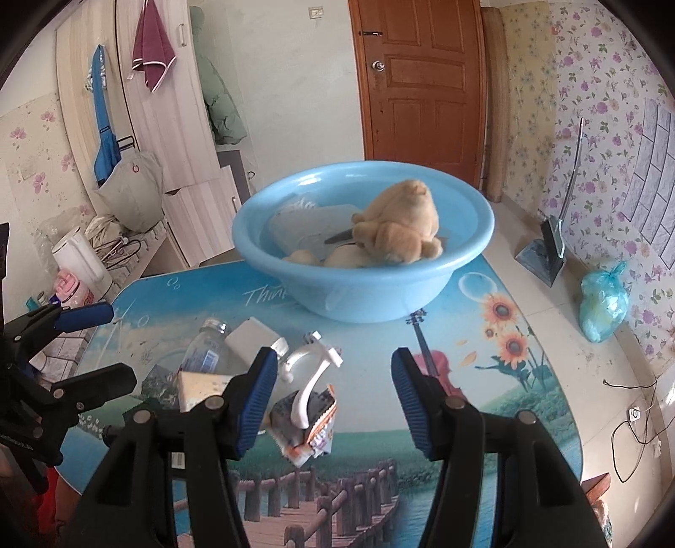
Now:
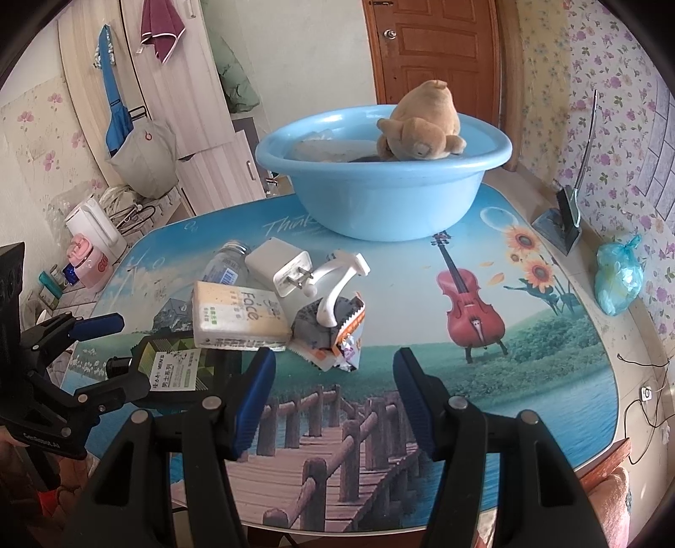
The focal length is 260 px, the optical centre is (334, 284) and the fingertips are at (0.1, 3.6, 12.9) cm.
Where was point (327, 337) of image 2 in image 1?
[301, 434]
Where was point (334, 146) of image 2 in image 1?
[311, 222]
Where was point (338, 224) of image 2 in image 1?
[314, 306]
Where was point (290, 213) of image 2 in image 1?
[269, 282]
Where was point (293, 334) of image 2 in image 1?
[271, 423]
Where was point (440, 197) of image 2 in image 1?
[414, 290]
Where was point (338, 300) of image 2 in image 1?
[312, 395]
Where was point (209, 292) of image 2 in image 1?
[193, 386]
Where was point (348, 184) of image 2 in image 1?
[321, 284]
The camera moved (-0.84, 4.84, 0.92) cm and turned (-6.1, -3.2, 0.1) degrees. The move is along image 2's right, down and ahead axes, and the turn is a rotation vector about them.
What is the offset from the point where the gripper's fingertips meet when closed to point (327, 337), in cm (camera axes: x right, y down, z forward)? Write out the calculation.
Match in image 1: (301, 434)
Lens distortion: too large to triangulate
Depth ≈ 13.9 cm
Right of the camera = (x - centre x) * depth / focal length = (327 - 334) * 13.9 / 260 = -0.4 cm
Down from the camera = (y - centre y) * depth / focal length = (337 - 284) * 13.9 / 260 = 2.8 cm
Offset = (right, down, depth) - fingertips = (-0.4, 2.8, 13.9) - (0.1, 3.6, 12.9) = (-0.5, -0.8, 1.0) cm
Between the fingers? maybe
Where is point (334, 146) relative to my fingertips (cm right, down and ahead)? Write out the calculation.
Match in image 1: (311, 222)
Lens distortion: too large to triangulate
Depth ≈ 22.9 cm
Right of the camera ≈ 0.0 cm
Down from the camera ≈ -13.6 cm
Offset = (right, down, depth) - fingertips = (0.0, -13.6, 22.9) - (0.1, 3.6, 12.9) = (-0.1, -17.2, 10.0) cm
Between the fingers? no
